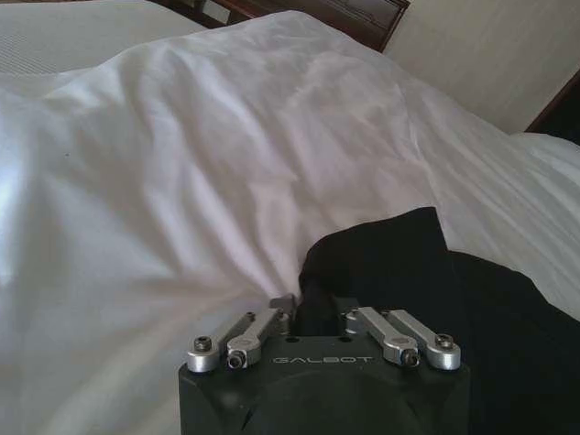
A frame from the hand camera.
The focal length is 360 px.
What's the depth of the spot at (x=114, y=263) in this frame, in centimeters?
18.6cm
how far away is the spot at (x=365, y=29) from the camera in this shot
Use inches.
102.8in
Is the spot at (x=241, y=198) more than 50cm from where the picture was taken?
Nope
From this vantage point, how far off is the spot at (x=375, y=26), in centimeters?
259.1cm
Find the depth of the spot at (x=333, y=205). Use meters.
0.325m
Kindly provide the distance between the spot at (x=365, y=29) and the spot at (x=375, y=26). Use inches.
2.9in
